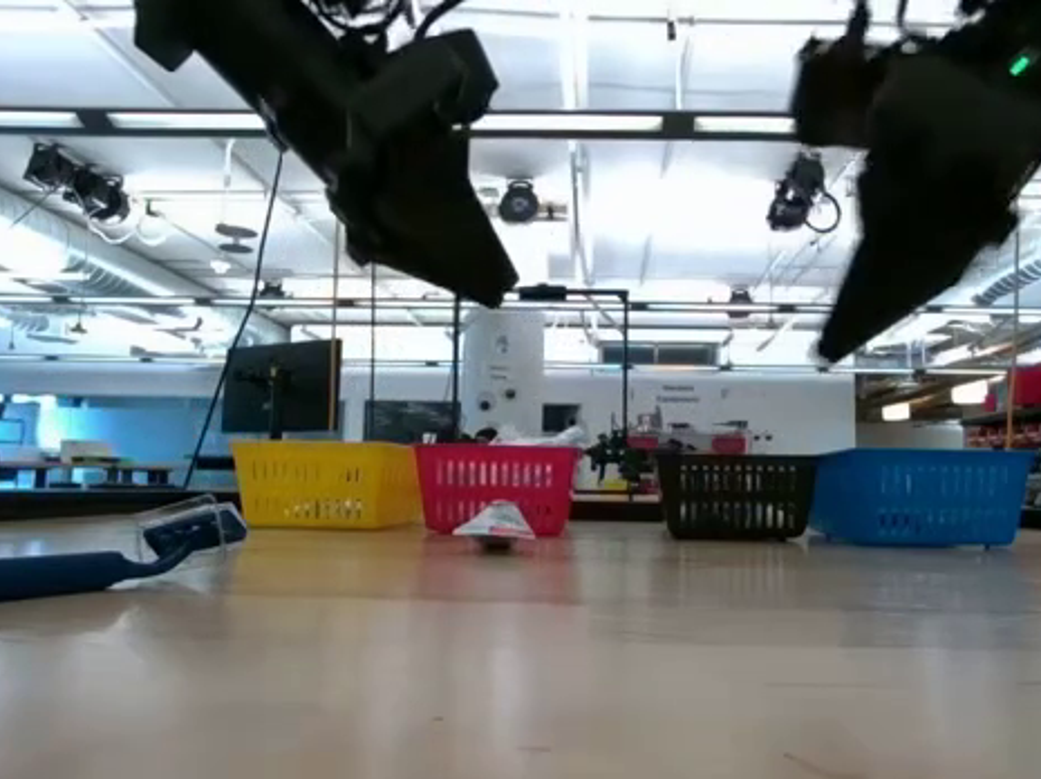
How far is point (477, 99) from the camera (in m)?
0.41
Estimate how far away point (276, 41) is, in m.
0.35
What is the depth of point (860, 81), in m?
0.31
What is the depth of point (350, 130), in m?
0.29
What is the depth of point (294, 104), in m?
0.35
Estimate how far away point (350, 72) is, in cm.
35.9
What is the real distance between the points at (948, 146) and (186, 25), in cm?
34.6
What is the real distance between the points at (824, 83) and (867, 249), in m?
0.07
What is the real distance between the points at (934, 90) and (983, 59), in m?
0.08
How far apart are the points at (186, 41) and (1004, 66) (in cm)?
38.2
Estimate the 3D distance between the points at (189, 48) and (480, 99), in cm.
15.0
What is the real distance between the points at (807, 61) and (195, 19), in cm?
28.5
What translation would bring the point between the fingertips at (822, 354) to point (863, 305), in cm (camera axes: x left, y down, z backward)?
-1.2, -2.1, 1.7
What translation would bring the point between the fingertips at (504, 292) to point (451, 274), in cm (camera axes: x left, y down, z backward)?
3.2, -1.2, -1.2
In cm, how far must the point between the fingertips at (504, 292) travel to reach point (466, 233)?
4.6
